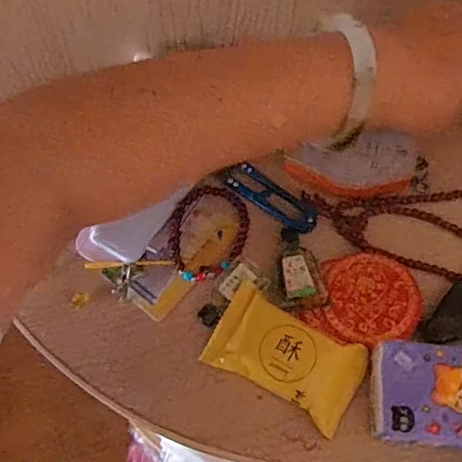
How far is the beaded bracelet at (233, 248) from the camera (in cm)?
34.9
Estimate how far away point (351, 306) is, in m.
0.32
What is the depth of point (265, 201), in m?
0.36
